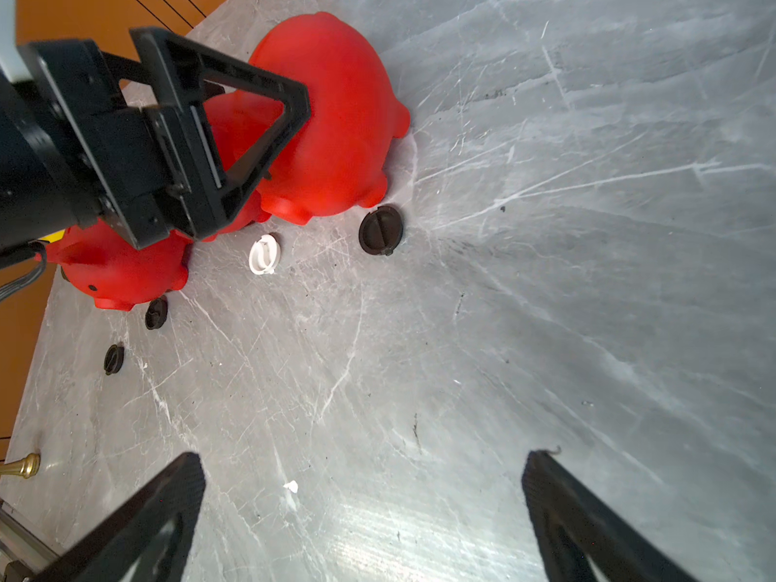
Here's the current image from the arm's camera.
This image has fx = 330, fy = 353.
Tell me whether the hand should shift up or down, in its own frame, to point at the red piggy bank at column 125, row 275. down
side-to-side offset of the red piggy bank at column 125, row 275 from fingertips left 23.0 centimeters
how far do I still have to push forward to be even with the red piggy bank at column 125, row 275 22.0 centimeters
